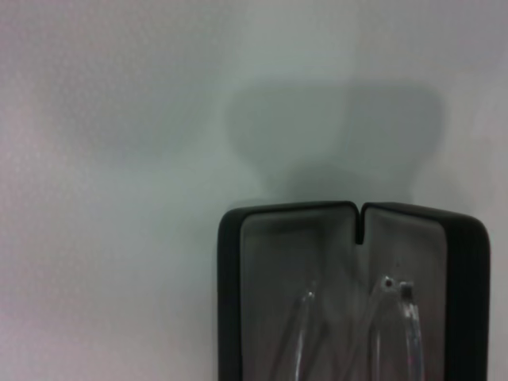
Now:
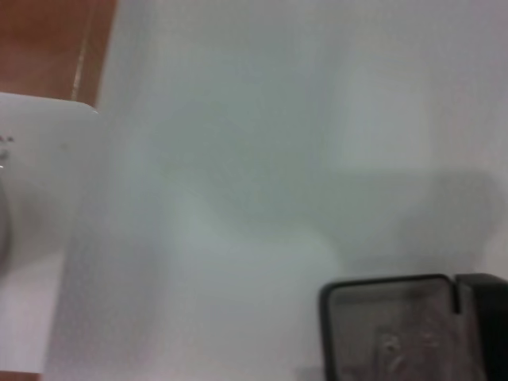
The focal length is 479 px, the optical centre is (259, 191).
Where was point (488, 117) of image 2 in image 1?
[405, 77]
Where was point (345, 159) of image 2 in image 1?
[234, 97]
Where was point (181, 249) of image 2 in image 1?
[2, 175]
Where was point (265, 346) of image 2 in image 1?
[99, 303]
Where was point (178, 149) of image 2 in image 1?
[14, 44]
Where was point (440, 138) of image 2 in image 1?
[347, 91]
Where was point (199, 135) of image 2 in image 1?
[46, 30]
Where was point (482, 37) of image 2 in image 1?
out of view
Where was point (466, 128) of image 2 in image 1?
[378, 86]
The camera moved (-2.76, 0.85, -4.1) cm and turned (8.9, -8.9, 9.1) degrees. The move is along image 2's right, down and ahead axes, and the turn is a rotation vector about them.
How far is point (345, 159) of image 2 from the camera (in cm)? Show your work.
In image 1: (234, 97)
Lens distortion: small
Corrected for the turn = (234, 97) rotated by (-8.9, 8.9, -9.1) degrees = (300, 171)
Disparity in x = 300 - 345 = -45 px
Pixels from centre = 300 - 259 = 41 px
Depth = (focal length * move right - pixels from centre * move ahead) / disparity = (479 * (-2.76) - 41 * (-4.1)) / (-45) = (-1322.04 - (-168.1)) / (-45) = -1153.94 / (-45) = 25.6 cm
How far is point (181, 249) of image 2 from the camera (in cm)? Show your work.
In image 1: (2, 175)
Lens distortion: small
Corrected for the turn = (2, 175) rotated by (-8.9, 8.9, -9.1) degrees = (95, 281)
Disparity in x = 95 - 181 = -86 px
Pixels from centre = 95 - 259 = -164 px
Depth = (focal length * move right - pixels from centre * move ahead) / disparity = (479 * (-2.76) - (-164) * (-4.1)) / (-86) = (-1322.04 - 672.4) / (-86) = -1994.44 / (-86) = 23.2 cm
